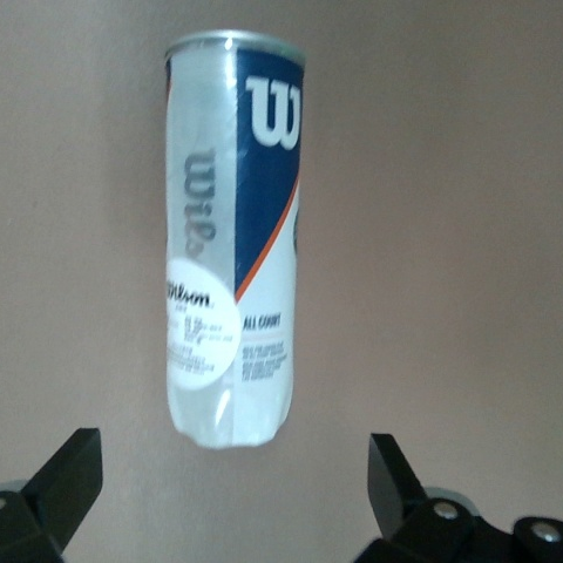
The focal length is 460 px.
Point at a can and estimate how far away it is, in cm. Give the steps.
Pixel: (232, 81)
Endpoints: (231, 446), (236, 31)
Apparent size = √((236 − 231)² + (446 − 31)²) = 415 px
Physical size ≈ 21.1 cm
Distance = focal length × physical size ÷ apparent size = 460 × 21.1 ÷ 415 = 23.4 cm
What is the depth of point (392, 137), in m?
0.308
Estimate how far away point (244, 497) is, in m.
0.332
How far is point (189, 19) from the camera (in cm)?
27.7
